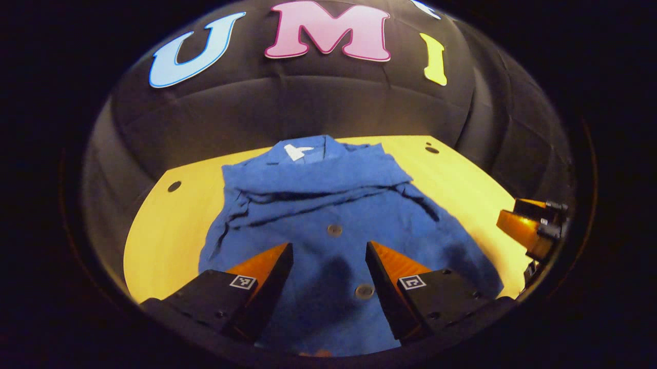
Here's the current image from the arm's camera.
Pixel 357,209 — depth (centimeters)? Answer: 25.5
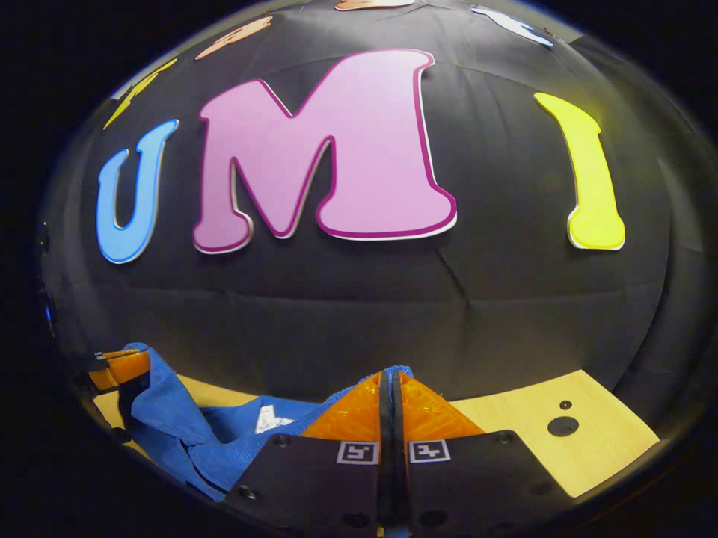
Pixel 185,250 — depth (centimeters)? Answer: 31.4
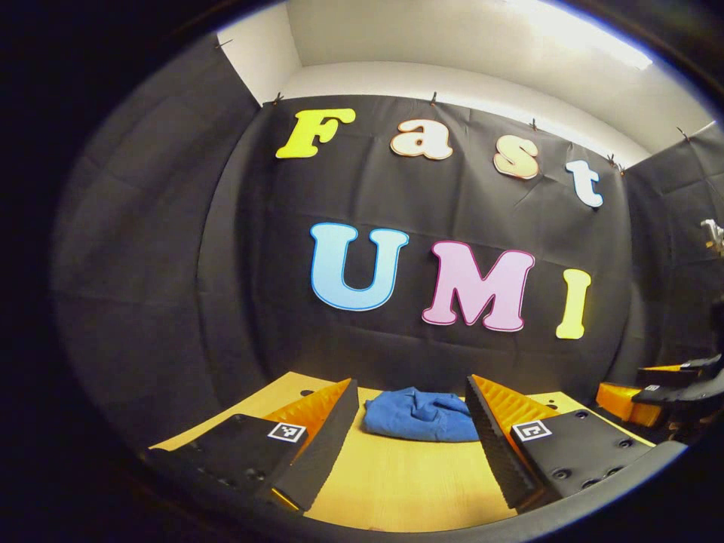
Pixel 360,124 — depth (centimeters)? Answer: 79.5
